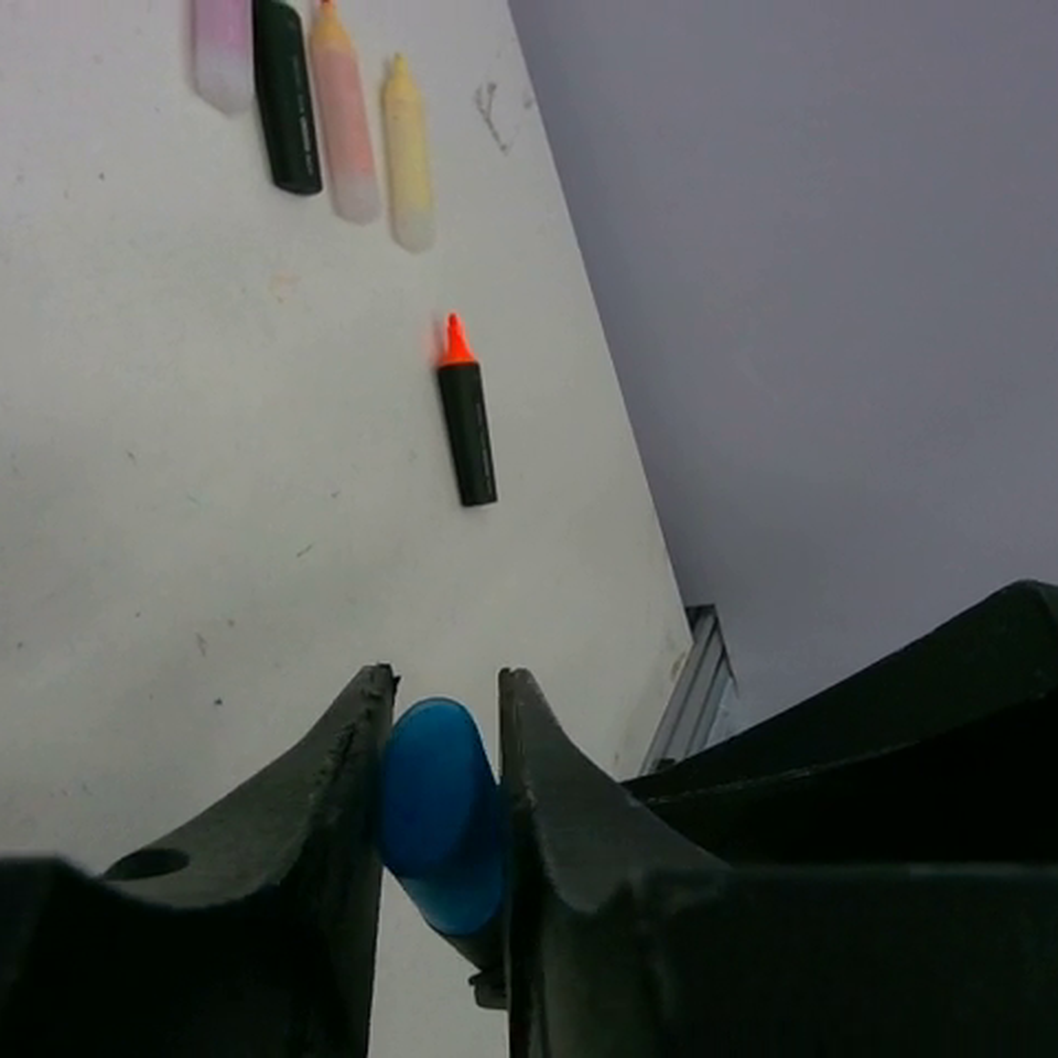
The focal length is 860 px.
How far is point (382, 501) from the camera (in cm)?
38.7
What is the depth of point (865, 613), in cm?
73.0
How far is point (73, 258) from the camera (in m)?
0.265
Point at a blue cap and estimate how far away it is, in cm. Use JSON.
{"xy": [439, 799], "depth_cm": 12.1}
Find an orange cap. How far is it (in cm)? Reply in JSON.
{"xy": [455, 353], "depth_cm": 44.2}
